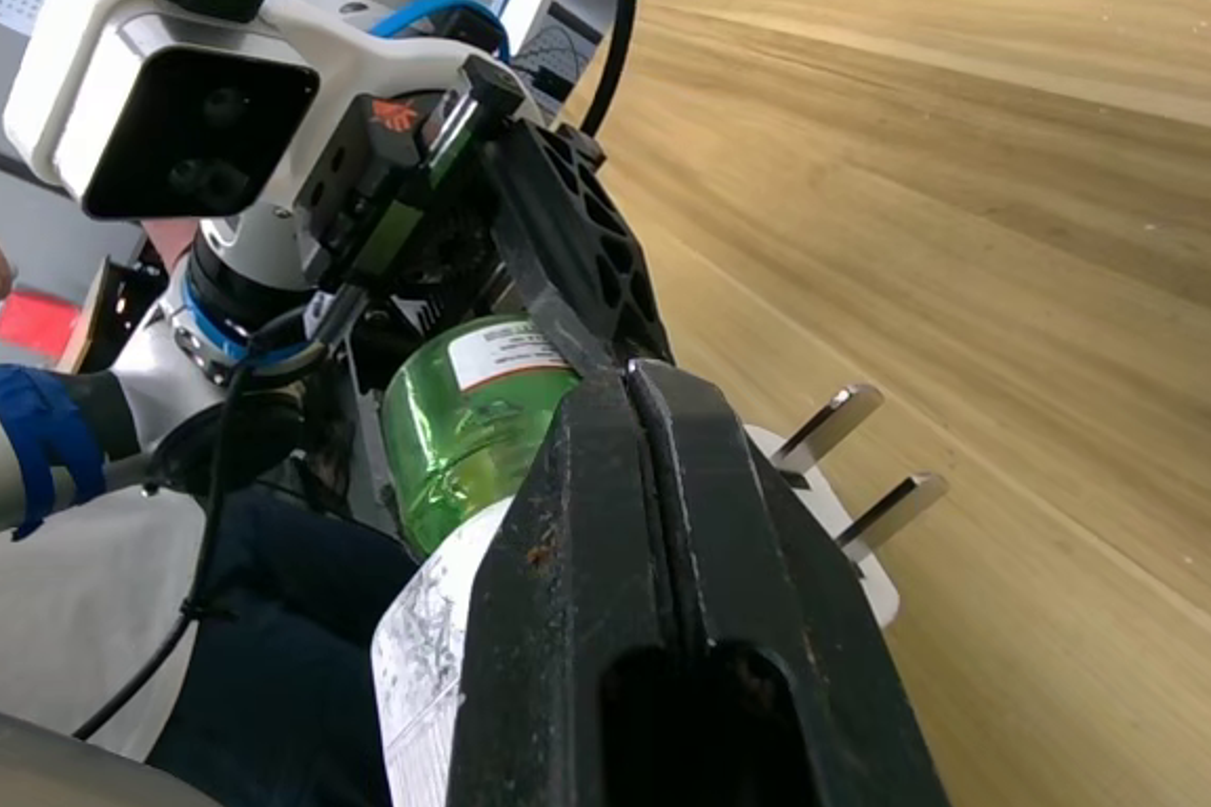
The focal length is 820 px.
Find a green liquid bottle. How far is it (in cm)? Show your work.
Location: (469, 404)
Edges: (392, 474), (558, 355)
Apparent size = √((558 − 392)² + (474 − 355)²) = 204 px
Actual size ≈ 3.6 cm
Distance = focal length × actual size ÷ apparent size = 820 × 3.6 ÷ 204 = 14.5 cm
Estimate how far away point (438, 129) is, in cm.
16.8
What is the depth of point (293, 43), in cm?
17.2
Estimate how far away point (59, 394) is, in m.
0.328
